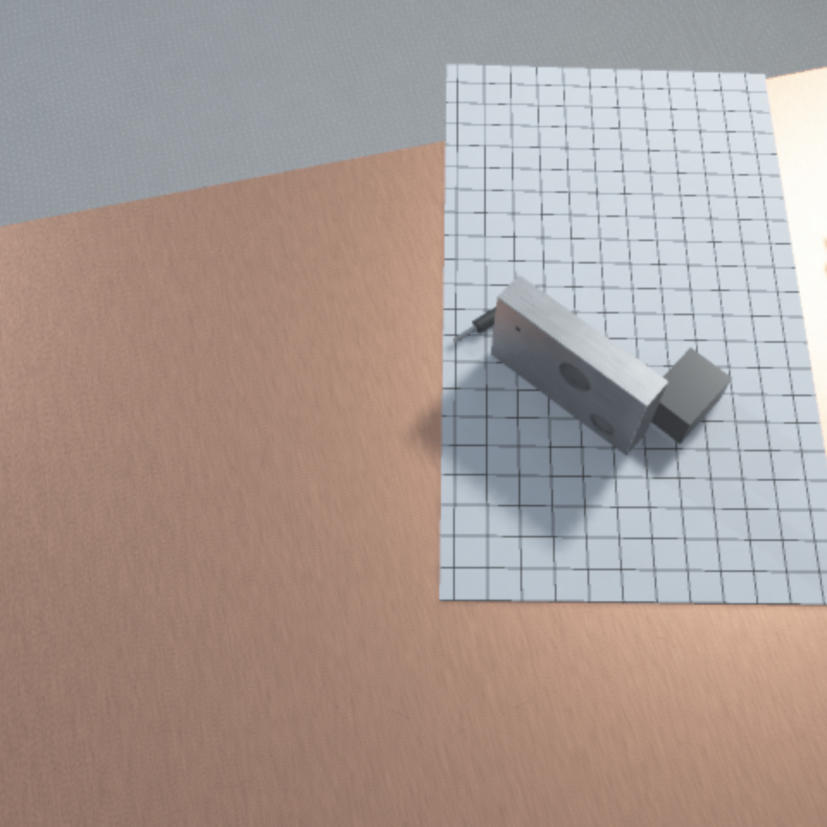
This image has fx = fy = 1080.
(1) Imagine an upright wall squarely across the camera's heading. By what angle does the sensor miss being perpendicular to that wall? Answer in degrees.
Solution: 27
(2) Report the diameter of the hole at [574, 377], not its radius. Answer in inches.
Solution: 0.9
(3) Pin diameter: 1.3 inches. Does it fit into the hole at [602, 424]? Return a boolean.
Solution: false
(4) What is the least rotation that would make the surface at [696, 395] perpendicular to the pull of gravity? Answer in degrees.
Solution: 0
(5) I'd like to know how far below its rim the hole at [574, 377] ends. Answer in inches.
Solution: 0.2
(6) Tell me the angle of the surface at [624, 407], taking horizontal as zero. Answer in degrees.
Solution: 90
